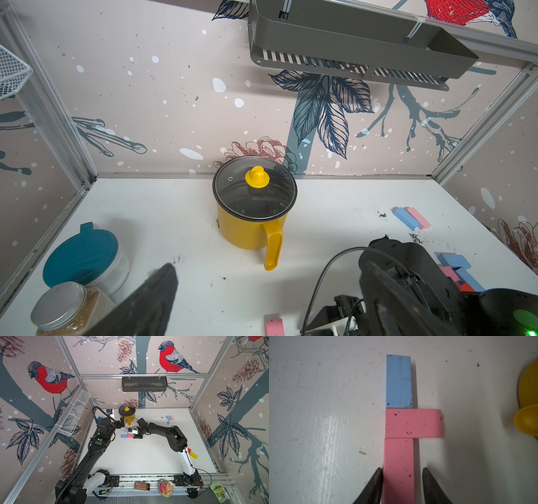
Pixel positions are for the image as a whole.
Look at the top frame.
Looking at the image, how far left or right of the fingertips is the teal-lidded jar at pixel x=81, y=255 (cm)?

27.8cm left

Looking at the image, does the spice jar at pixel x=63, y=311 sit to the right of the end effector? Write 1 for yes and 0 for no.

0

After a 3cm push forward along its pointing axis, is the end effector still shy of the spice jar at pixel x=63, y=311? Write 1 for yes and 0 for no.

1

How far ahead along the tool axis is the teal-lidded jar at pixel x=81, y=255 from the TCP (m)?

~0.131m

